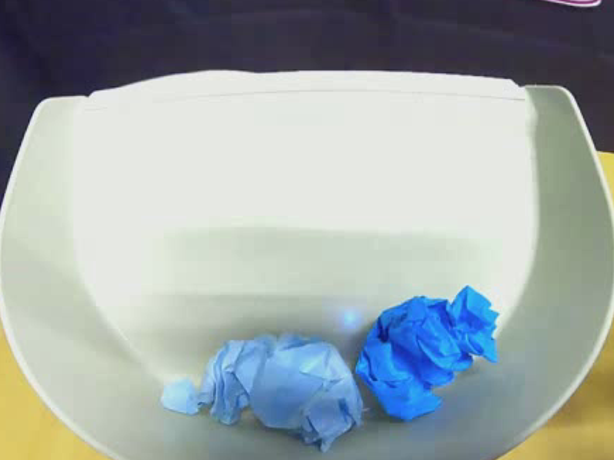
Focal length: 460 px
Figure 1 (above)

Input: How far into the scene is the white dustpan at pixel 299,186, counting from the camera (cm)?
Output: About 15.0 cm.
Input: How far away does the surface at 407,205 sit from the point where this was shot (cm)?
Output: About 14.9 cm.
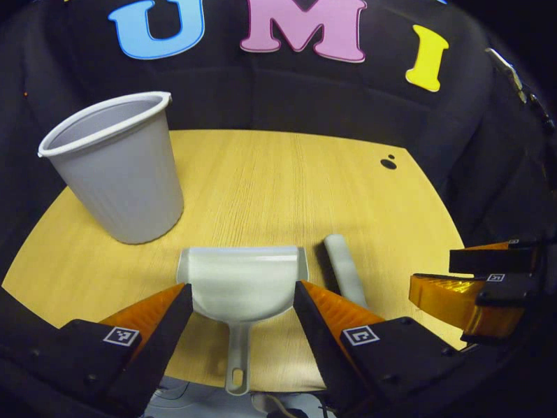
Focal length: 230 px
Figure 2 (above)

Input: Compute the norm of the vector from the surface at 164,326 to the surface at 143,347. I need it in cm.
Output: About 2.8 cm.
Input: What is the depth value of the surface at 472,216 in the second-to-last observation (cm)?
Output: About 14.7 cm.
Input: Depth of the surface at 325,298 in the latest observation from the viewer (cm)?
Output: About 12.0 cm.
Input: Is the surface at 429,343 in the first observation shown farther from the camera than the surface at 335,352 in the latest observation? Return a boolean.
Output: True
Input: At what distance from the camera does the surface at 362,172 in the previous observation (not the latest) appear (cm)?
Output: About 15.0 cm.
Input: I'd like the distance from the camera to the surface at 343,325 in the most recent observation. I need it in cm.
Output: About 8.5 cm.
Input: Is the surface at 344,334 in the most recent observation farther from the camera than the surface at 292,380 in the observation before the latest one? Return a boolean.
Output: False
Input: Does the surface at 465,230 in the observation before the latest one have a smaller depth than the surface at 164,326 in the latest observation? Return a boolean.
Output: False
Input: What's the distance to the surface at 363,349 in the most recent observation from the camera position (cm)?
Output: About 6.0 cm.
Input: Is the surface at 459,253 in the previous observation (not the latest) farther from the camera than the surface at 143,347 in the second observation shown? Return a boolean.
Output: True
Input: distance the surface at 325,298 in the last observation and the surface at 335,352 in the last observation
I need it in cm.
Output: About 5.1 cm.
